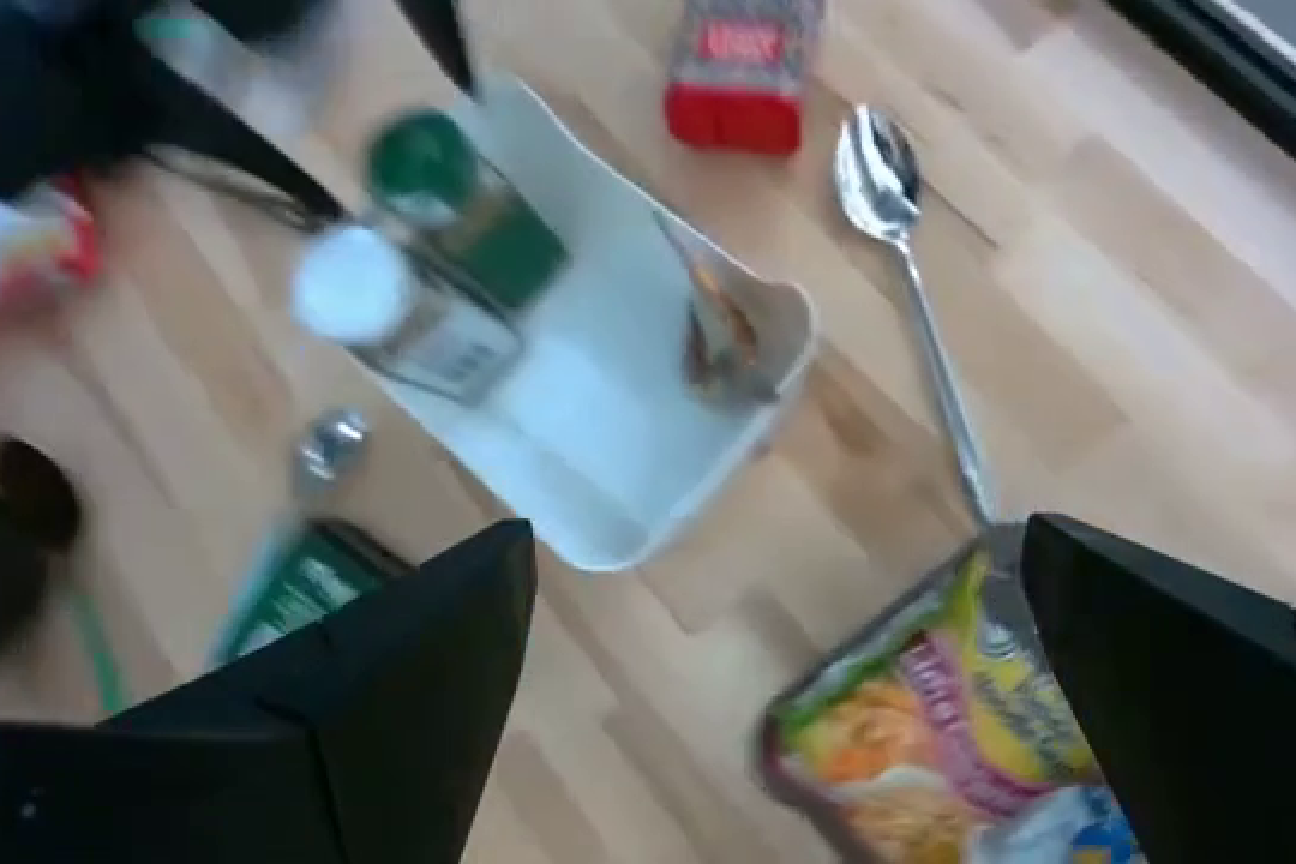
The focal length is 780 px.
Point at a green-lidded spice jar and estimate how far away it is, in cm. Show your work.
Location: (435, 188)
Opposite edges: (429, 243), (499, 173)
Size in pixels = √((499 − 429)² + (243 − 173)²) = 99 px
Actual size ≈ 4.1 cm
Depth = focal length × actual size ÷ size in pixels = 780 × 4.1 ÷ 99 = 32.3 cm
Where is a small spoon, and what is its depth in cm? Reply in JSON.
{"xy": [874, 157], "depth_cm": 37.2}
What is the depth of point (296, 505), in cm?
40.3
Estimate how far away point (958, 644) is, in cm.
26.8
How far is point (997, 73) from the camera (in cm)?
39.1
